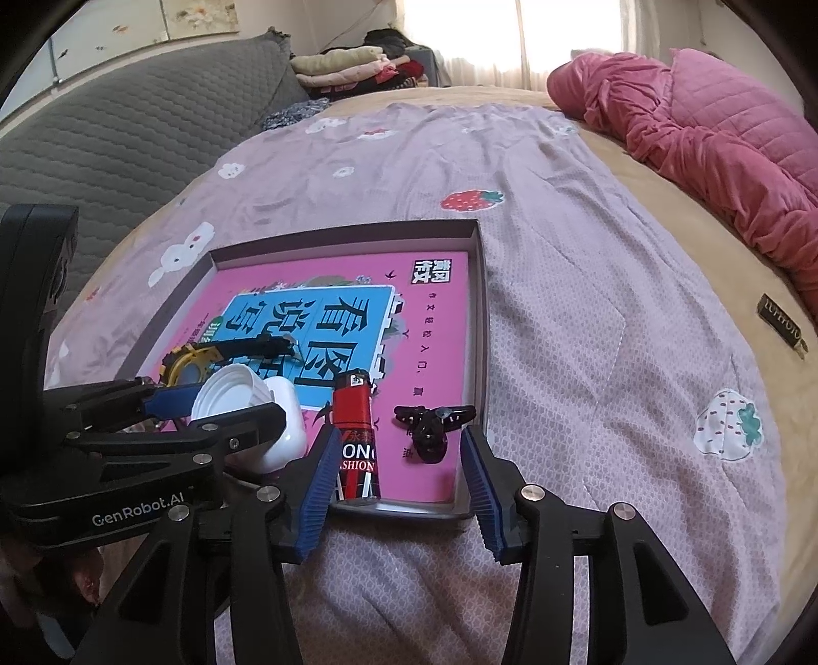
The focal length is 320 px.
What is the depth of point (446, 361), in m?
0.193
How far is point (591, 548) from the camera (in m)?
0.060
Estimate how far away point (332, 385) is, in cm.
19.6
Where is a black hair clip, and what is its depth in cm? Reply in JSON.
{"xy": [432, 428], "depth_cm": 15.0}
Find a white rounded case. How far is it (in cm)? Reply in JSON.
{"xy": [293, 424], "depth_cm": 16.0}
